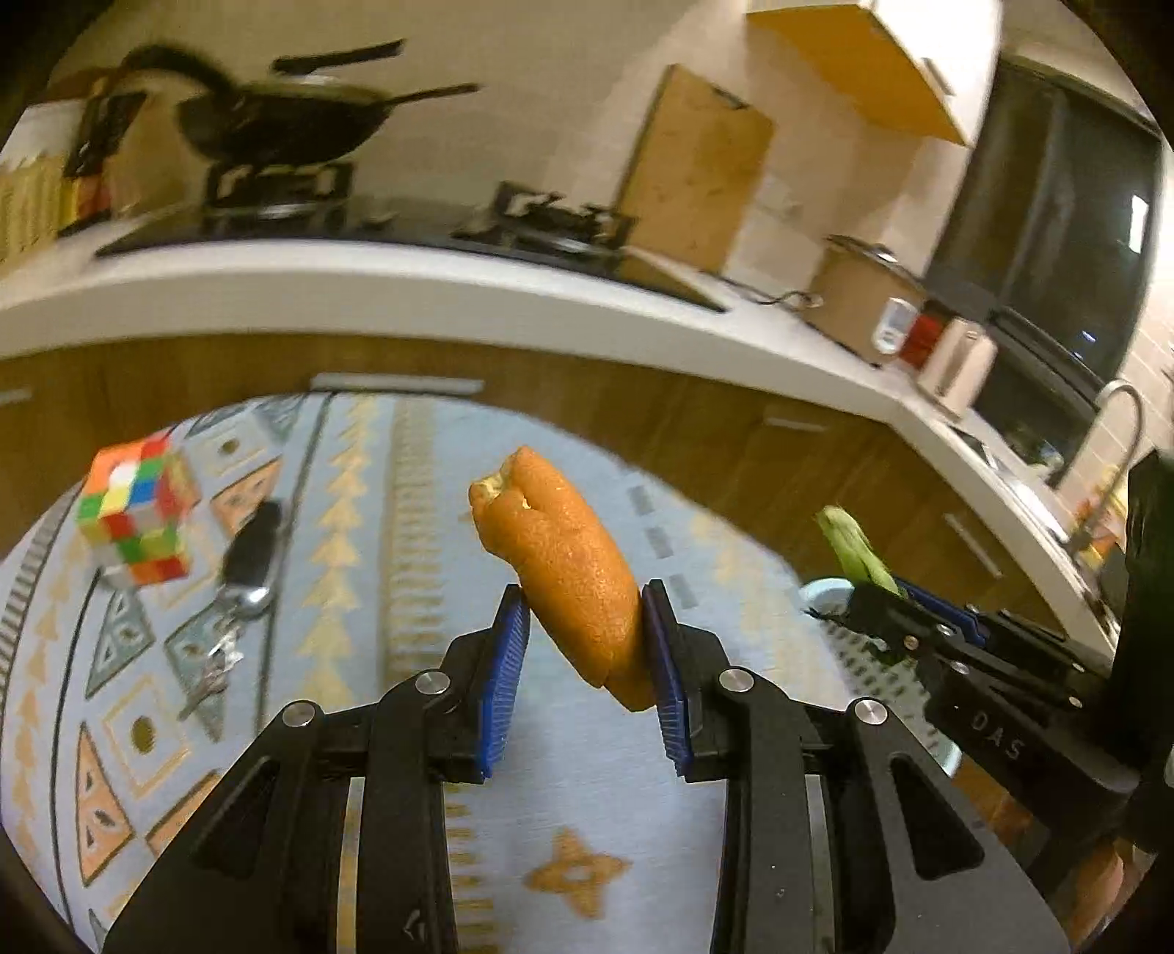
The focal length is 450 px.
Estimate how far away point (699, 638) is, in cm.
9.0
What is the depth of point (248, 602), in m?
0.164
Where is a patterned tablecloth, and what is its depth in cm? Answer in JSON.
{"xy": [396, 514], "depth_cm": 25.0}
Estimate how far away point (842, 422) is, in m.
0.621
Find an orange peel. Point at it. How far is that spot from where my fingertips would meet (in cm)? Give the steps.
Where the fingertips would meet: at (586, 603), depth ≈ 13.1 cm
Orange peel: at (560, 565), depth ≈ 10.9 cm
Ahead = object depth − fingertip depth = 10.9 − 13.1 = -2.2 cm
Right of the fingertips ≈ -0.6 cm
Down from the fingertips ≈ -1.5 cm
Distance = √(ahead² + right² + down²) = √((-2.2)² + (-0.6)² + (-1.5)²) = 2.7 cm
